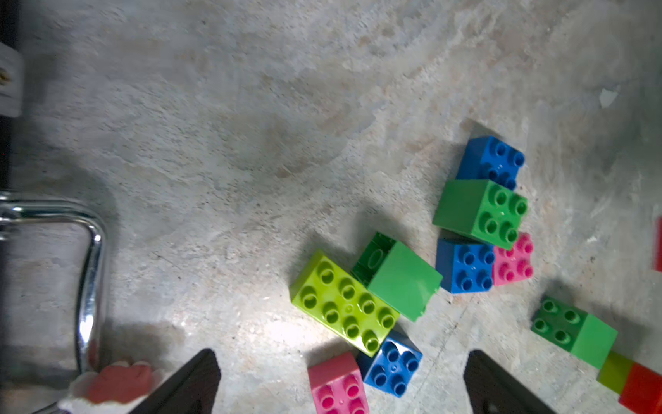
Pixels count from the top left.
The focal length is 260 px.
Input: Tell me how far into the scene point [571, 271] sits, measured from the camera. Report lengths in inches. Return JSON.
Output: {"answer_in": 8.7}
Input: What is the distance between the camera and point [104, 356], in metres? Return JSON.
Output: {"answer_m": 0.147}
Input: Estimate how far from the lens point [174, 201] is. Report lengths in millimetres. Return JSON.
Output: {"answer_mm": 149}
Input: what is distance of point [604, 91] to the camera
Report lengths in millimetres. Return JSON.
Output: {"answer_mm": 211}
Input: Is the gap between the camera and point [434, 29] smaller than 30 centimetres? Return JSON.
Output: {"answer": true}
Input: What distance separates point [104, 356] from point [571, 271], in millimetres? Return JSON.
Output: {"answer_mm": 345}
